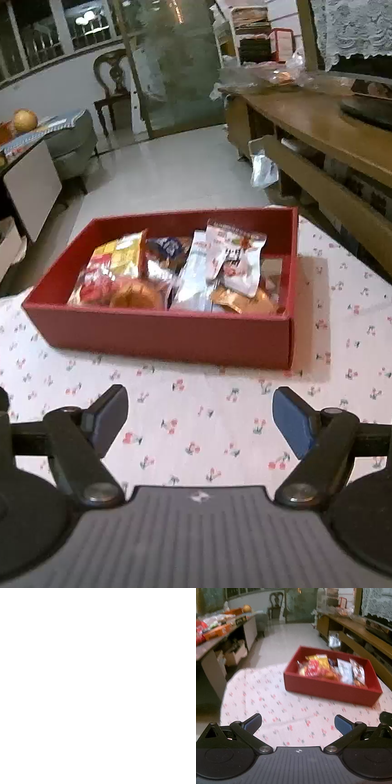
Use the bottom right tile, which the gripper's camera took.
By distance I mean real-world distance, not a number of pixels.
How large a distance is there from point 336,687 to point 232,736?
0.263 m

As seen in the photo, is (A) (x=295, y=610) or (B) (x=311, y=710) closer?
(B) (x=311, y=710)

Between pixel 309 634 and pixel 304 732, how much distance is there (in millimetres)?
1697

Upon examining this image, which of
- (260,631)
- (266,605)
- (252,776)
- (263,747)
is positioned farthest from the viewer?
(266,605)

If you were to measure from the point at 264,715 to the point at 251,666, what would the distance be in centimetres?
83.3

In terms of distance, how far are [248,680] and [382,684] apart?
542mm

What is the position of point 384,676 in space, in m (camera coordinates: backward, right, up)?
(-0.396, 0.420, 0.047)

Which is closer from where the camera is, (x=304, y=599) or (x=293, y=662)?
(x=293, y=662)

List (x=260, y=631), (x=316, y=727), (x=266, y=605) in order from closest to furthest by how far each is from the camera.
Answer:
(x=316, y=727) < (x=260, y=631) < (x=266, y=605)

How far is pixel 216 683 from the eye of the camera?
16.60 inches

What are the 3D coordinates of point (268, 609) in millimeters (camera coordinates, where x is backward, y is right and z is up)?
(-2893, -844, 2439)

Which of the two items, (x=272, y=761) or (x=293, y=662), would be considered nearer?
(x=272, y=761)

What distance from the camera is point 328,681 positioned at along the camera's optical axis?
0.908ft

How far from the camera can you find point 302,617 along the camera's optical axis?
241.1 cm

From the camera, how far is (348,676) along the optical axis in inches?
13.21

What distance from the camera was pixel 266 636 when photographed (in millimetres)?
1670

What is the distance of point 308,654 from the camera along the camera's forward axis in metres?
0.443

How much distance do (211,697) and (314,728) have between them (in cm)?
49.6

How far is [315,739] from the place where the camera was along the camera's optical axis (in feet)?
0.786

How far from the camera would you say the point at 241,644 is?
85.2cm

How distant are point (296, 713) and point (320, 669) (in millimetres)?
143

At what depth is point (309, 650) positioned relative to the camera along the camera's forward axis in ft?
1.417

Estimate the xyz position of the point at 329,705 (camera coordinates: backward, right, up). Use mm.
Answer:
(-310, 102, -55)
